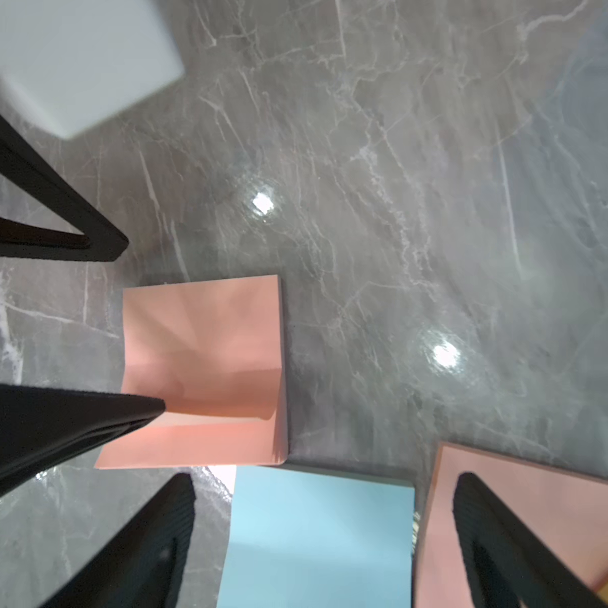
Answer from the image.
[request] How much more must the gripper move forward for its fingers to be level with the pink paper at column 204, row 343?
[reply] Something like 6.9 centimeters.
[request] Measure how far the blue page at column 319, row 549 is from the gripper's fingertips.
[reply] 6.4 centimeters in a straight line.
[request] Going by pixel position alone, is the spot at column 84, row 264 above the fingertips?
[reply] Yes.
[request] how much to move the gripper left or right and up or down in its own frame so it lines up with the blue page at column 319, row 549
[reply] It's 0.3 centimeters to the left and 6.1 centimeters down in the gripper's frame.
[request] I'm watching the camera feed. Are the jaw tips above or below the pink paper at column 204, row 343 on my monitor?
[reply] The jaw tips appear below the pink paper at column 204, row 343 in the camera image.
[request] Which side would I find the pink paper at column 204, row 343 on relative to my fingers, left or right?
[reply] Left, I think.
